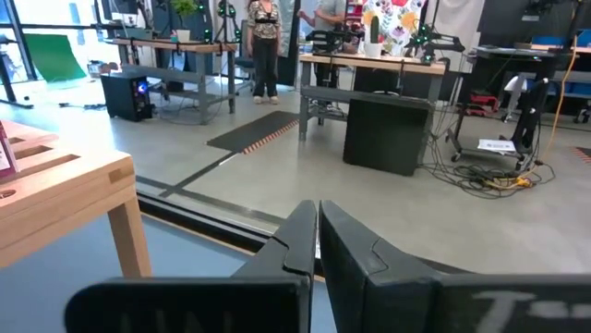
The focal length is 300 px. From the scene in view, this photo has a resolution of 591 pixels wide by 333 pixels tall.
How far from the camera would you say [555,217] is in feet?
6.42

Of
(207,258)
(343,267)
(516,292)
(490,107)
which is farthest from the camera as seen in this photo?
(490,107)

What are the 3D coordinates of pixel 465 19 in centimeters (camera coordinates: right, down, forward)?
(164.4, -139.5, 282.0)

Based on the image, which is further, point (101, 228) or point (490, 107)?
point (490, 107)

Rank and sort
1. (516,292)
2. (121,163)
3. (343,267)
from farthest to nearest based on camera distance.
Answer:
(121,163) > (343,267) > (516,292)

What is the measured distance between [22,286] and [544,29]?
10.837ft

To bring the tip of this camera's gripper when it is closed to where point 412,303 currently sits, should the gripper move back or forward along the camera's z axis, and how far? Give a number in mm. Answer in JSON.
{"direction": "back", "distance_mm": 67}

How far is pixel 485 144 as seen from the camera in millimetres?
2692

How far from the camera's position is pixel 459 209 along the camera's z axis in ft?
6.61

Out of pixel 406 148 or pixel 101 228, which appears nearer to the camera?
pixel 101 228

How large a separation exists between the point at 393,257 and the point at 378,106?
2.60m

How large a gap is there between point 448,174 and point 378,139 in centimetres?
63.8

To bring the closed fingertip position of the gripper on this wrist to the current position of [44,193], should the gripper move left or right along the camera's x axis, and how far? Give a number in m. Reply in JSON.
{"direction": "left", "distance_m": 0.133}

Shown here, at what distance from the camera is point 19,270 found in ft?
0.98

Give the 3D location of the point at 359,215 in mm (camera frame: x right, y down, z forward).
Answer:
(432, 300, 1923)

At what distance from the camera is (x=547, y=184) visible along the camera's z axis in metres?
2.38

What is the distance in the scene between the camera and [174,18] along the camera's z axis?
4376 mm

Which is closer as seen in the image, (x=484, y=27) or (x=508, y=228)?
(x=508, y=228)

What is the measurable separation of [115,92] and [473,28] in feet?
12.98

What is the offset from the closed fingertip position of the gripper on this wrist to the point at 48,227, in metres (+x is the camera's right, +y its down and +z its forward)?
(-0.135, 0.012, 0.043)

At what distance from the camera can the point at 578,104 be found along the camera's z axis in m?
3.60

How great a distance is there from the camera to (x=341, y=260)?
76mm

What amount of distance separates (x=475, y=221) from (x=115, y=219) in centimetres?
213.6

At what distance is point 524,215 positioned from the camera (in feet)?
6.48

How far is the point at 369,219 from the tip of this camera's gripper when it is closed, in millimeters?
1851

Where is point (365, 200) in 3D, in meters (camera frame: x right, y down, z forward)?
(0.505, 0.223, 2.082)

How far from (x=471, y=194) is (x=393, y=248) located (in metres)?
2.48
